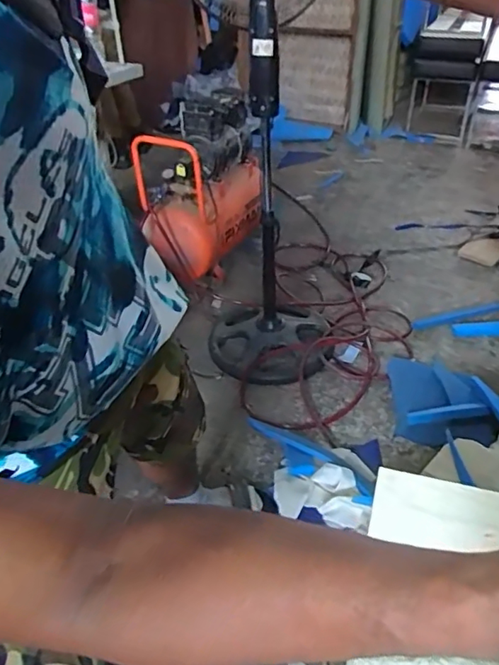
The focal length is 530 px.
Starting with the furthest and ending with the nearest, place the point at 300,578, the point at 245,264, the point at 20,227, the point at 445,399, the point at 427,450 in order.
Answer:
1. the point at 245,264
2. the point at 445,399
3. the point at 427,450
4. the point at 20,227
5. the point at 300,578

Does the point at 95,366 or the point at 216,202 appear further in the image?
the point at 216,202

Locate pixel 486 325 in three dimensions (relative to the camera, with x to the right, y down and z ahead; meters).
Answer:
(0.877, -0.025, 1.915)

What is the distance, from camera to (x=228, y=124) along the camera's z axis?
2053 millimetres

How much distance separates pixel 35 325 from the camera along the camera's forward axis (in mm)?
336

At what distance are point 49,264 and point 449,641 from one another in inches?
11.61

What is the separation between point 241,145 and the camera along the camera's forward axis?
2165 mm

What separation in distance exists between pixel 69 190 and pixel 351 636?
29.3cm

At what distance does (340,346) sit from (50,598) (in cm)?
157.9

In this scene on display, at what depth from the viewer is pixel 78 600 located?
0.285m

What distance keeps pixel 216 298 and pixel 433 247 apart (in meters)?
1.118

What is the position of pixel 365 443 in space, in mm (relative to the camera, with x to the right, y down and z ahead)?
(322, 309, 1441)

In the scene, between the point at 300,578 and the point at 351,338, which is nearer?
the point at 300,578

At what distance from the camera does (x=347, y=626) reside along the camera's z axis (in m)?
0.248

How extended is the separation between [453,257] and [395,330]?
29.65 inches

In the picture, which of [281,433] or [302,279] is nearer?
[281,433]

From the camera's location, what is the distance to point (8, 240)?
283mm

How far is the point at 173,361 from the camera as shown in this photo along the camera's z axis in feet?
2.500

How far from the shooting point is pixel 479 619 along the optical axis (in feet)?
0.725

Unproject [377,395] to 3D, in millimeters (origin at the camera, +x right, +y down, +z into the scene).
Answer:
(396, 196, 1607)

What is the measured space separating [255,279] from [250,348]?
1.939ft

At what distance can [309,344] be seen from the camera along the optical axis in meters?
1.745

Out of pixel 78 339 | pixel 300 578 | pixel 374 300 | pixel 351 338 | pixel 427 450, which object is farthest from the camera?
pixel 374 300
